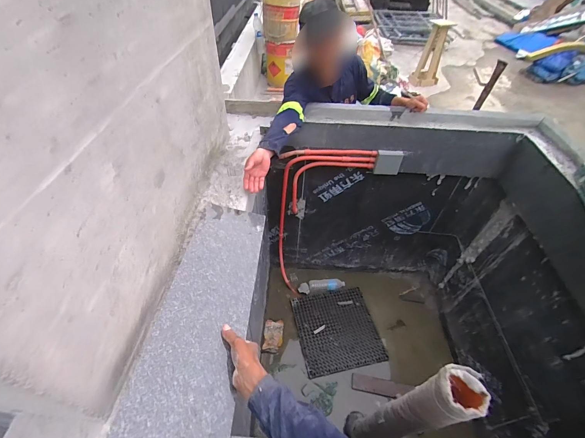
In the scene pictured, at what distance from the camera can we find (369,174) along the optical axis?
1.480m

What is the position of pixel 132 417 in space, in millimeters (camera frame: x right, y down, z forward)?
(-272, 339, 491)

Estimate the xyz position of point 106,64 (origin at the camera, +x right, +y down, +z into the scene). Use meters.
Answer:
(-0.322, -0.269, 0.507)

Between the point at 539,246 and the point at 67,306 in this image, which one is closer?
the point at 67,306

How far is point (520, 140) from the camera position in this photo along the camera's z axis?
48.99 inches

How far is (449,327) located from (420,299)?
24.3 centimetres

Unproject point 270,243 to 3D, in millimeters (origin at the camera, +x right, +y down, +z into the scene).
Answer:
(-146, 165, 1923)

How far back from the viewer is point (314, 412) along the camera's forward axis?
46.7cm

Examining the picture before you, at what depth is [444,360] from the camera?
68.14 inches

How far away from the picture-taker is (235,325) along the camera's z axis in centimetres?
66.8

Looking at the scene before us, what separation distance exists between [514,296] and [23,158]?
1.731m

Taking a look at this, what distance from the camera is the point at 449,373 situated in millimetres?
604

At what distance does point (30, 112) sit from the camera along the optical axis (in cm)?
37.6

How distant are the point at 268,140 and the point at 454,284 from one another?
4.834 ft

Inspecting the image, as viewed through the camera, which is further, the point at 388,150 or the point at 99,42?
the point at 388,150

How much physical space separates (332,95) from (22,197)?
1.324 meters

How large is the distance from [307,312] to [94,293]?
153.3 centimetres

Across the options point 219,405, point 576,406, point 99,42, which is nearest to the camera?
point 99,42

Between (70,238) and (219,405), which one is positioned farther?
(219,405)

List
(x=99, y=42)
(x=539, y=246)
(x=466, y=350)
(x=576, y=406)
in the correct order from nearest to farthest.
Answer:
(x=99, y=42) < (x=576, y=406) < (x=539, y=246) < (x=466, y=350)

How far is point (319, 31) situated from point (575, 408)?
5.519 ft

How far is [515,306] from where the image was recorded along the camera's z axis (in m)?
1.324

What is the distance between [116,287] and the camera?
582mm
